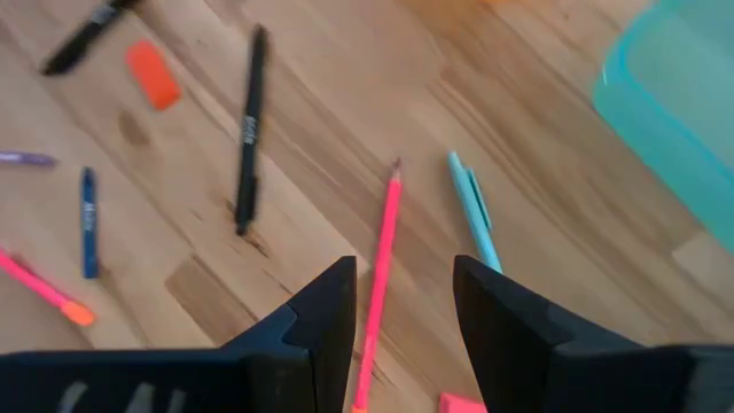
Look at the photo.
Can you tell how far the teal pen located at 473,212 is from the camera? Tell me briefly.
0.228 m from the camera.
Can you tell how far the pink pencil located at 382,264 is from the camera? Tell me briefly.
0.245 m from the camera.
Can you tell how far pixel 360,291 is from the camera? Tell me briefly.
0.251 m from the camera.
Can you tell how far pixel 198,122 is from the camera? Tell me briefly.
0.273 m from the camera.
